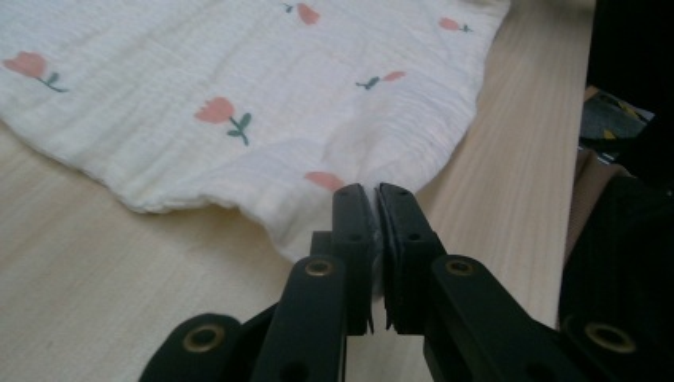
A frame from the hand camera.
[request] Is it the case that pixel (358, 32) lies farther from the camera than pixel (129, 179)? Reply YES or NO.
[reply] YES
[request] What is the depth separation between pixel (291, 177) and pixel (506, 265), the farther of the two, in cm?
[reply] approx. 3.6 centimeters
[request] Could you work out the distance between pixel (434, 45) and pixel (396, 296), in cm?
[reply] approx. 20.5 centimeters
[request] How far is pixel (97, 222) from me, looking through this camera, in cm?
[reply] approx. 13.0 centimeters
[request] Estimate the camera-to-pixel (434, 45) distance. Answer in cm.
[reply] approx. 23.3 centimeters
